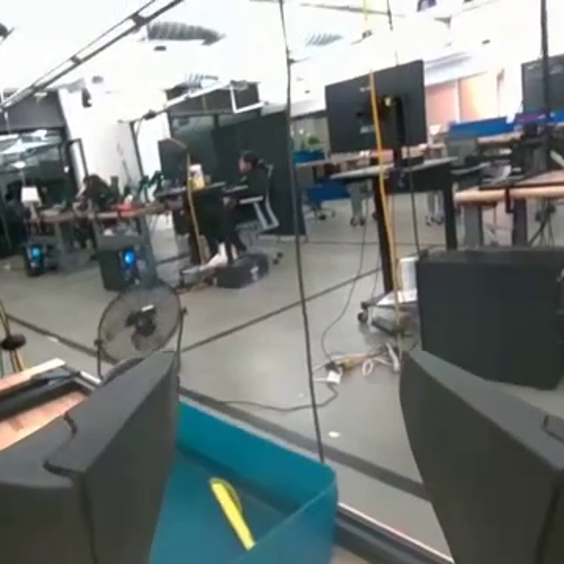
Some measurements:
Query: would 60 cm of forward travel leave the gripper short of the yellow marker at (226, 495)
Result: No.
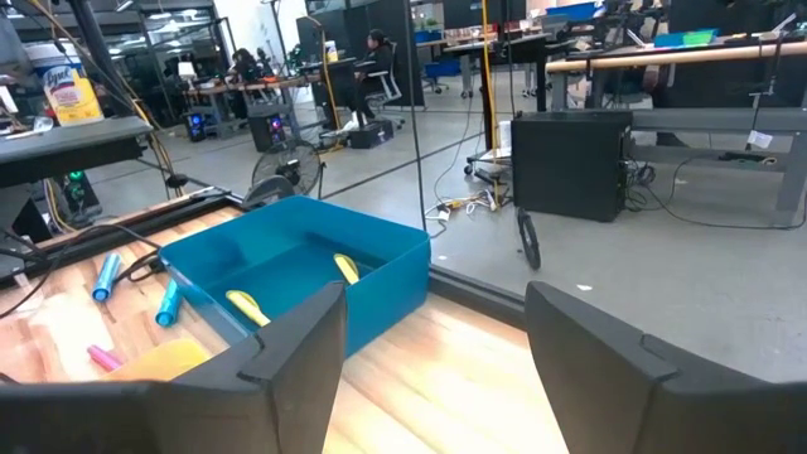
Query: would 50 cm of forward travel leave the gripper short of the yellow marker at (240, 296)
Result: No.
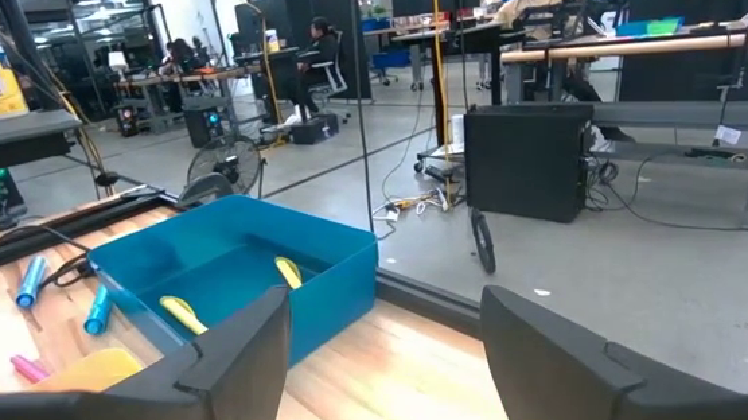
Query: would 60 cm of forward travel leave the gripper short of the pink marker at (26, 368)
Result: No.
